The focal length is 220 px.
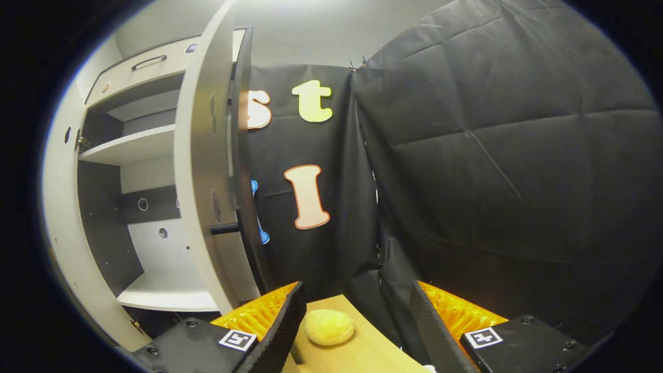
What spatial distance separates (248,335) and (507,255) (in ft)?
0.806

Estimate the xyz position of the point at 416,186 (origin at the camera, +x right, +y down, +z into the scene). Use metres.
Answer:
(0.122, 0.000, 0.290)

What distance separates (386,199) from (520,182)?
0.256 m

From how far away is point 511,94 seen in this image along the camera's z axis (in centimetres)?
13.1

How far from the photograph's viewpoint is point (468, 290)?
0.215 metres

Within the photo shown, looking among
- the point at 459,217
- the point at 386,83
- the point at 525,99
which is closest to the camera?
the point at 525,99

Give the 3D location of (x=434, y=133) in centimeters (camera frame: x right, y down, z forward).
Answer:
(12.9, -7.9, 24.1)

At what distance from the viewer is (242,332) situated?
65 mm

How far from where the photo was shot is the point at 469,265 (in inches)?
8.42

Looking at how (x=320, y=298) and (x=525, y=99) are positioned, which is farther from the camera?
(x=320, y=298)

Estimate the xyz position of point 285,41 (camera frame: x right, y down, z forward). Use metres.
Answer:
(-0.129, -0.407, 0.406)

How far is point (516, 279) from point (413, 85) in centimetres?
31.9

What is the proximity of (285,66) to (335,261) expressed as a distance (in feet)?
1.539

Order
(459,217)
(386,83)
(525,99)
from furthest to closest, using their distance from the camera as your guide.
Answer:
(386,83) > (459,217) > (525,99)

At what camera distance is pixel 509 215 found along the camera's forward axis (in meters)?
0.157

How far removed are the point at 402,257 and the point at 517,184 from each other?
265 mm

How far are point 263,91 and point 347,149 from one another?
0.214 meters

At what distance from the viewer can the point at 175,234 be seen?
0.206m

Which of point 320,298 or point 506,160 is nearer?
point 506,160

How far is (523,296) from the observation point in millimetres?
136

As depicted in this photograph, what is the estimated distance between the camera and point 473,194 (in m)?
0.199

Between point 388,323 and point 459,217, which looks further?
point 388,323

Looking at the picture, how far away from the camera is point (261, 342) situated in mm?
62
